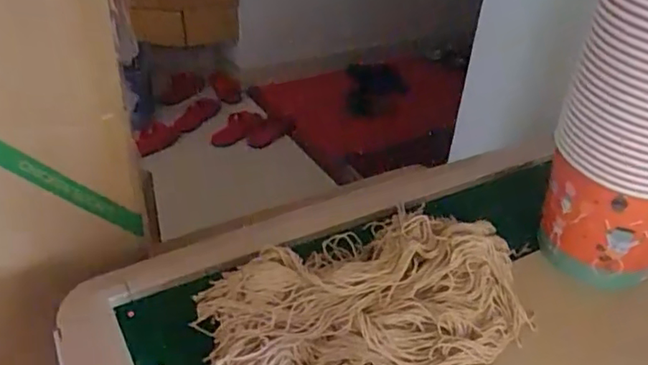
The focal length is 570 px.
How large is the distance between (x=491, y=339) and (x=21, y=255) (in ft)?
1.57

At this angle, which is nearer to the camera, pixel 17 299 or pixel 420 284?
pixel 420 284

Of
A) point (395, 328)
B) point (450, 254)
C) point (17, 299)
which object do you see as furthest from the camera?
point (17, 299)

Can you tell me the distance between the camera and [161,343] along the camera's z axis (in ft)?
1.75

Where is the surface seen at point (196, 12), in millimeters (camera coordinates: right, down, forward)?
(-173, -231, 803)

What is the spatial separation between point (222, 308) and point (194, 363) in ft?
0.17

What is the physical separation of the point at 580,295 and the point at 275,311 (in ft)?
1.04

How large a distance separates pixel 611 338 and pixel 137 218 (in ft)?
1.67

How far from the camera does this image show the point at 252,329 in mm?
511

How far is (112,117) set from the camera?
22.52 inches

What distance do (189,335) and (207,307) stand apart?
0.03 m

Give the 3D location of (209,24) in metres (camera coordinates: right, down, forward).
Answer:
(-0.155, -0.215, 0.805)

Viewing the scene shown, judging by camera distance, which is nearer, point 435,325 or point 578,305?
point 435,325

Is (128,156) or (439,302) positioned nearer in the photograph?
(439,302)

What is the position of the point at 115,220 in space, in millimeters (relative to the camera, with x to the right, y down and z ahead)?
(-224, 41, 632)

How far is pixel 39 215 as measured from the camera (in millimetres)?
595

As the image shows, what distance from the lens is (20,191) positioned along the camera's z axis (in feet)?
1.89

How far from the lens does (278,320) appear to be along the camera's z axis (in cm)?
50.6

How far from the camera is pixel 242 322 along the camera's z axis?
20.38 inches

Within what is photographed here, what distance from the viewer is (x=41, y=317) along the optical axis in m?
0.64

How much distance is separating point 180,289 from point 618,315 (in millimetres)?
436

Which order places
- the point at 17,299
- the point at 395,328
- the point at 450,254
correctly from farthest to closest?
the point at 17,299
the point at 450,254
the point at 395,328

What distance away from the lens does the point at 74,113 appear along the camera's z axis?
55.5 centimetres
